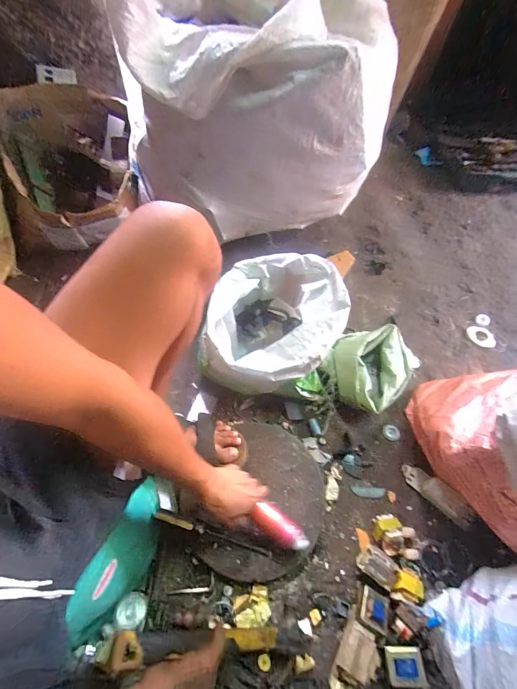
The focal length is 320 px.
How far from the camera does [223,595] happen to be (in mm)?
527

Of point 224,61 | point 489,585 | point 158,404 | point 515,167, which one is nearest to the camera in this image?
point 158,404

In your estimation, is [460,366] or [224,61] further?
[460,366]

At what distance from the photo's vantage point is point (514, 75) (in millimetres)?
1009

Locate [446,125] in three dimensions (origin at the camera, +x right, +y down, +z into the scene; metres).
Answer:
(0.694, -0.809, 1.184)

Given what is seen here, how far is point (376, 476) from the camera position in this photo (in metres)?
0.640

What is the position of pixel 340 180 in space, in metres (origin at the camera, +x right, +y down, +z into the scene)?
(0.205, -0.410, 0.803)

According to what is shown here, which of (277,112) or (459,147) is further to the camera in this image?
(459,147)

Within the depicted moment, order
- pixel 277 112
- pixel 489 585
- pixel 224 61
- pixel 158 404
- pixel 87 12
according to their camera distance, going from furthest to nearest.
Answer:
pixel 87 12 > pixel 277 112 > pixel 224 61 > pixel 489 585 > pixel 158 404

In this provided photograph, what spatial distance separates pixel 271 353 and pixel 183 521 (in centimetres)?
32.3

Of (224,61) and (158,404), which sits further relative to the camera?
(224,61)

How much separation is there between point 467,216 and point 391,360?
2.356 feet

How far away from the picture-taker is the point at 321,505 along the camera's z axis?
1.915ft

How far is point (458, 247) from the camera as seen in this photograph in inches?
40.28

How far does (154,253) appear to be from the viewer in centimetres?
33.3

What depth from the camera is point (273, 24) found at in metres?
0.579

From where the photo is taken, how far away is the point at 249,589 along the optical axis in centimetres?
53.3

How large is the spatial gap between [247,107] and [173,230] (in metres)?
0.421

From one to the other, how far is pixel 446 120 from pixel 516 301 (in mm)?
748

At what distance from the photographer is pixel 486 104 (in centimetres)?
109.0

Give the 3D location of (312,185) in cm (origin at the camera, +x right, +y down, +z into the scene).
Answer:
(12.9, -38.0, 76.7)

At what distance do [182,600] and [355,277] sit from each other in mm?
828

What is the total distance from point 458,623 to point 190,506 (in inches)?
17.91
